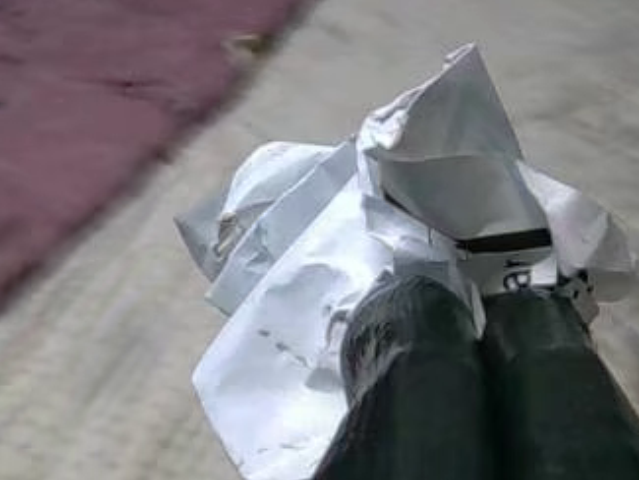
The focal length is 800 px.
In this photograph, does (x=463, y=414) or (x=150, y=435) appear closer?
(x=463, y=414)

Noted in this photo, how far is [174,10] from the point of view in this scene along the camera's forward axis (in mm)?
1053

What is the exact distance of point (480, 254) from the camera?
9.5cm

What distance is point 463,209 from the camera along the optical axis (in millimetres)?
99

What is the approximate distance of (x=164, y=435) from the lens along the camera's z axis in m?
0.533

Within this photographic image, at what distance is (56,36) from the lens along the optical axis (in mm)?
1006

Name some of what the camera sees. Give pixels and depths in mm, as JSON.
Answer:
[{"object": "crumpled white paper", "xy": [368, 244], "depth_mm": 103}]

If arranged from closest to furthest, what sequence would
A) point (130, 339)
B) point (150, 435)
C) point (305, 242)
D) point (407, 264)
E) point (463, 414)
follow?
1. point (463, 414)
2. point (407, 264)
3. point (305, 242)
4. point (150, 435)
5. point (130, 339)

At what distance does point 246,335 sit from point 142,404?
0.467 meters

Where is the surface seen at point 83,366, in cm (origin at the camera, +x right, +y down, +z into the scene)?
(-16.8, 9.2, 59.1)

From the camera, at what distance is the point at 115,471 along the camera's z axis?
1.683 ft

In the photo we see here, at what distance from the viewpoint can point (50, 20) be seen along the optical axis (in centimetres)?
104.2

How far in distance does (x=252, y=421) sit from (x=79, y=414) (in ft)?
1.577

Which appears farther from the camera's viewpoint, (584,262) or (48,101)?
(48,101)

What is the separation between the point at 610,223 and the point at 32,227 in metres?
0.652

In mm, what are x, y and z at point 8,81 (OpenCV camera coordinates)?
(-333, -169, 919)

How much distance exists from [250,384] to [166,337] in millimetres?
513

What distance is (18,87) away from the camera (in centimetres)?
90.8
